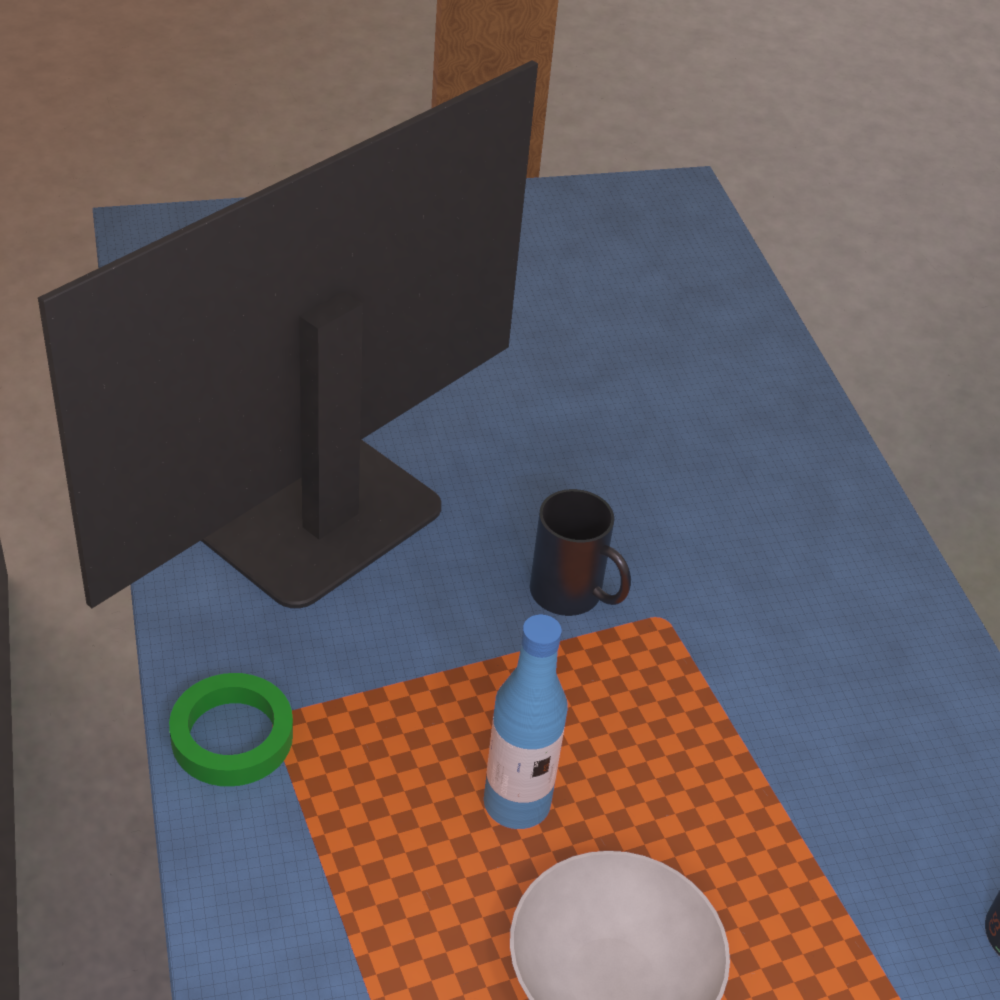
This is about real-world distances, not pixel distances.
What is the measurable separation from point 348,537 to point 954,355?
1754mm

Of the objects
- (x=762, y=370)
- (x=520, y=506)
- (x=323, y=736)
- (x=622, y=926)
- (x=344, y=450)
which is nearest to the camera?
(x=622, y=926)

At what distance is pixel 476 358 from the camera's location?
5.526 feet

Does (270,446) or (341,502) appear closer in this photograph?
(270,446)

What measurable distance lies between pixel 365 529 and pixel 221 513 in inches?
6.87

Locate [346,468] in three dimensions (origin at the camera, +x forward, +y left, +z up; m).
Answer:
(1.555, 0.152, 0.031)

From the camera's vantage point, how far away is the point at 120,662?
90.68 inches

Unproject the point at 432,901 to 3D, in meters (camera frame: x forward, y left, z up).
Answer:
(1.311, 0.056, -0.335)

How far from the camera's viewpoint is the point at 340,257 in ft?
4.64

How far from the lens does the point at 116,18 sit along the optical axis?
3661 mm

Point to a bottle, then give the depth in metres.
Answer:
(527,731), 1.272 metres

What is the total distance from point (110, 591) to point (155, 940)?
0.75m

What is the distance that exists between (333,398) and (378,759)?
338 mm

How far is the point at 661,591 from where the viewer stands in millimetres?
1586

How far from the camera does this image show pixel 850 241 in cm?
323.5

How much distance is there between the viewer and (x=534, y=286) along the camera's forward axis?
1.94 meters

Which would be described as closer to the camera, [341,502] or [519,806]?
[519,806]

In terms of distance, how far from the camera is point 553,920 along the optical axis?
1286 millimetres
